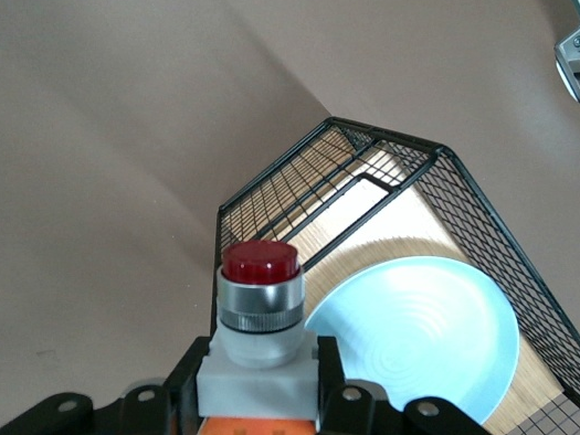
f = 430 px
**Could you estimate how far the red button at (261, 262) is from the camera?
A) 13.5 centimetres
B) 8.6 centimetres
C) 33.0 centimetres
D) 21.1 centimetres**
A

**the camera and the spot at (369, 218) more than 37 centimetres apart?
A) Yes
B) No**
B

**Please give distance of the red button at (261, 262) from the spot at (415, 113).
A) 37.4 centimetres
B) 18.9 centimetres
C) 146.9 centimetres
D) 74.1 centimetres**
A

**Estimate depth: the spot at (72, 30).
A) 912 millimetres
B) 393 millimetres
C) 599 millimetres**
B

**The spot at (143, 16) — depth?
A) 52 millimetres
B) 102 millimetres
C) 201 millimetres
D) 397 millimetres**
D

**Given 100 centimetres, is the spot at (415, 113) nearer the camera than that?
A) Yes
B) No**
A

